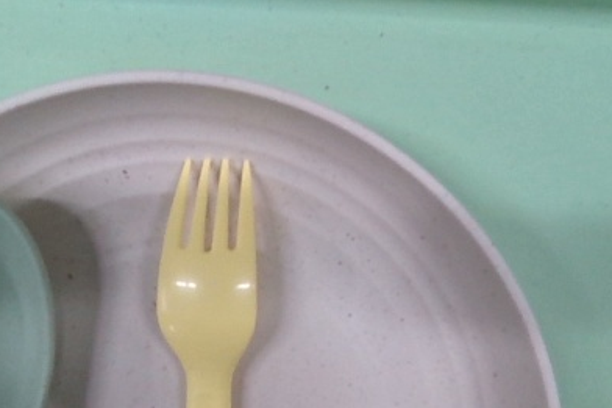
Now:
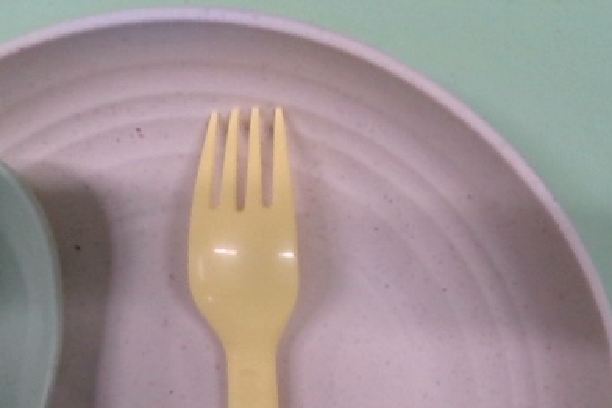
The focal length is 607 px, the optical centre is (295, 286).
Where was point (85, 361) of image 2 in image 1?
[75, 378]
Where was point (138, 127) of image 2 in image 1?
[124, 169]
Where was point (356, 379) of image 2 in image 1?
[320, 400]
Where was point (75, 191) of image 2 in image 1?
[69, 225]
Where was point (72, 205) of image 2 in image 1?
[66, 238]
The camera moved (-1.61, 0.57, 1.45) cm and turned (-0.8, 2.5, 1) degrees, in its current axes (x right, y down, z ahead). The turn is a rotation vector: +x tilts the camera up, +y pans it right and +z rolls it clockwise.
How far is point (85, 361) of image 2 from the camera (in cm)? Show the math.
Match in image 1: (75, 378)
Lens distortion: small
With the camera's turn undone = (75, 378) rotated by (0.8, -2.5, -1) degrees = (47, 375)
Parallax in x = 47 − 85 = -38 px
Pixels from centre = 47 − 295 = -248 px
Depth = (focal length × move right − pixels from centre × move ahead) / parallax = (607 × (-1.61) − (-248) × 1.45) / (-38) = (-977.27 − (-359.6)) / (-38) = -617.67 / (-38) = 16.3 cm
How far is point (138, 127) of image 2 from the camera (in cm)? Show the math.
Match in image 1: (124, 169)
Lens distortion: small
With the camera's turn undone = (124, 169) rotated by (0.8, -2.5, -1) degrees = (92, 162)
Parallax in x = 92 − 138 = -46 px
Pixels from centre = 92 − 295 = -203 px
Depth = (focal length × move right − pixels from centre × move ahead) / parallax = (607 × (-1.61) − (-203) × 1.45) / (-46) = (-977.27 − (-294.35)) / (-46) = -682.92 / (-46) = 14.8 cm
